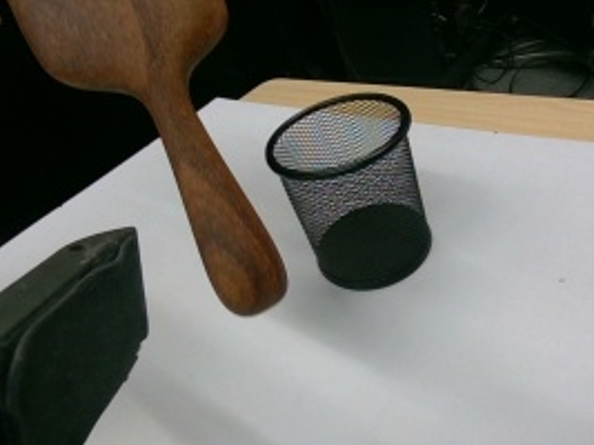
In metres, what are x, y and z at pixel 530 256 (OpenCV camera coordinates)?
(0.145, 0.022, 0.290)

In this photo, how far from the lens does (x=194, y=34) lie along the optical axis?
211 millimetres

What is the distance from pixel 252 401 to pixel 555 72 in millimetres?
1789

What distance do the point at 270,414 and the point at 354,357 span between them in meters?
0.057

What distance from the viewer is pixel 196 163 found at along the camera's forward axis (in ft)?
0.702

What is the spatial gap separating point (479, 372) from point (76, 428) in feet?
0.732

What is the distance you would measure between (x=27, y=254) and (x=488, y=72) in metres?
1.757

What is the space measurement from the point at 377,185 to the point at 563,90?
1.602m

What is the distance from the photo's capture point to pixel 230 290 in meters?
0.206

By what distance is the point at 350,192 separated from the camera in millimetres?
266

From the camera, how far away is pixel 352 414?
0.255m

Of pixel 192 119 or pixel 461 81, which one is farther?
pixel 461 81

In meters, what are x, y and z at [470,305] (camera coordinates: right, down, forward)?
(0.103, 0.049, 0.279)

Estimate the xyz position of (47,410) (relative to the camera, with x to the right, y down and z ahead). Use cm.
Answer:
(-3.1, 2.4, 6.3)

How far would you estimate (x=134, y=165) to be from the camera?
57.9 centimetres

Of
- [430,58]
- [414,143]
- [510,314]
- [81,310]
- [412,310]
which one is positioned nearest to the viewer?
[81,310]

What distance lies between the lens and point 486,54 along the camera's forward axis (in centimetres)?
181.8

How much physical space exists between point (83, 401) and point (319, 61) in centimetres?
171.1

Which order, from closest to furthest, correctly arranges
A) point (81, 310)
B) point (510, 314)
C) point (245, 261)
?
point (81, 310) < point (245, 261) < point (510, 314)

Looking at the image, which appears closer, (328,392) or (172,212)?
(328,392)

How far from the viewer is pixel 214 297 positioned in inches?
14.27

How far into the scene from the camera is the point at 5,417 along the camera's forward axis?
5.7 cm

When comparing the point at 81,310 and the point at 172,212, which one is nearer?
the point at 81,310
